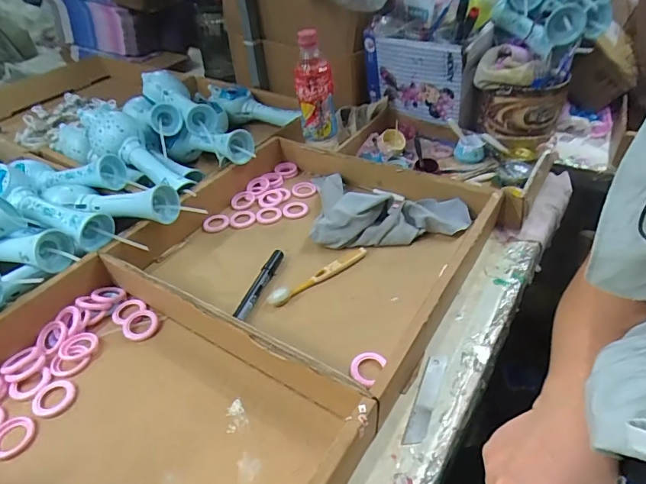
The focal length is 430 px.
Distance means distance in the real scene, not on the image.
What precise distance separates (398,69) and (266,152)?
262 millimetres

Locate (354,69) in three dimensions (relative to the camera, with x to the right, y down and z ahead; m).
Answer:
(0.058, -0.314, 0.778)

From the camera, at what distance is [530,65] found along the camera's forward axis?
2.078 ft

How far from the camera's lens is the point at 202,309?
1.402 feet

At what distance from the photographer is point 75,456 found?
0.368 m

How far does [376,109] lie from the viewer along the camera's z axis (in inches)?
30.84

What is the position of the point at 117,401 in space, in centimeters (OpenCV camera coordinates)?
(-19.3, 15.1, 40.4)

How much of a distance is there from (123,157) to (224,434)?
0.453 meters

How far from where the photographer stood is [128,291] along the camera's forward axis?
0.508 m

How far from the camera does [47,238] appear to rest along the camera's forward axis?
1.618 feet

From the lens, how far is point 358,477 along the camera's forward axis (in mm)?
345

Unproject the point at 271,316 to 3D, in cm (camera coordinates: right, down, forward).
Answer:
(-5.7, 8.2, 47.5)

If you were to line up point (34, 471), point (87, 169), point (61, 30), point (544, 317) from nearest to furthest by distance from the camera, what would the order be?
point (34, 471) < point (87, 169) < point (544, 317) < point (61, 30)

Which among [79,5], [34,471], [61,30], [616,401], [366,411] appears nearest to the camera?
[616,401]

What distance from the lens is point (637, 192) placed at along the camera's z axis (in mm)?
226

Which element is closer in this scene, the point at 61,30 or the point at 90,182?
the point at 90,182

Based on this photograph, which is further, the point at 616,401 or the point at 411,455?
the point at 411,455

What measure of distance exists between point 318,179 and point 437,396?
0.394 meters

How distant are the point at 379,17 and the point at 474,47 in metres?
0.177

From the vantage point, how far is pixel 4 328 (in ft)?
1.431

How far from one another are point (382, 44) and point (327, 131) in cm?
17.6

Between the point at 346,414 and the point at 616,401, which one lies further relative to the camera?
the point at 346,414

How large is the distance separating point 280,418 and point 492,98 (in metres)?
0.576
